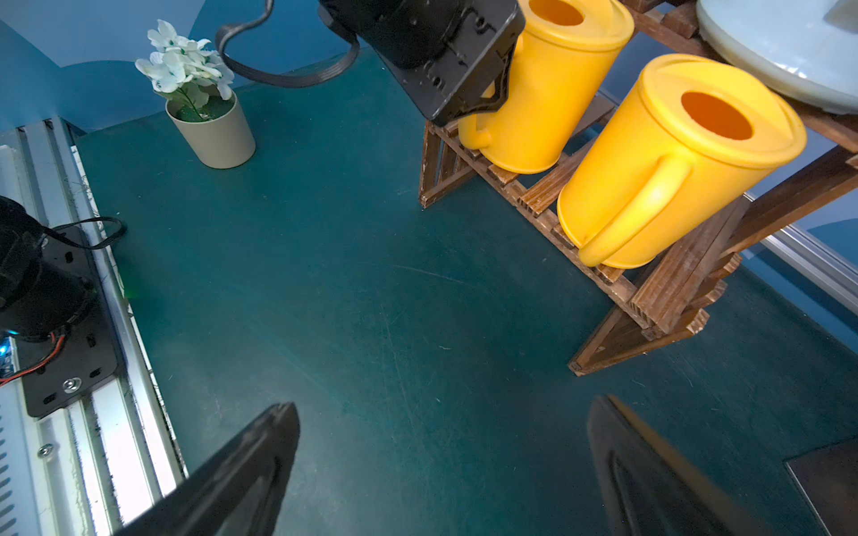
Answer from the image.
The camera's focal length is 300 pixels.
i need the depth for the small yellow watering can at column 701, row 131
Tell me briefly. Around 6.6 inches.
What translation, sideways and vertical only, points the jaws at the small yellow watering can at column 701, row 131? Answer in a sentence. Translate 5.7 inches to the right and 2.8 inches up.
Is the small potted white flower to your left, gripper-wise? yep
how far forward along the gripper's pointing direction is the small potted white flower relative to the finger tips
Tell me briefly. 12.8 inches.
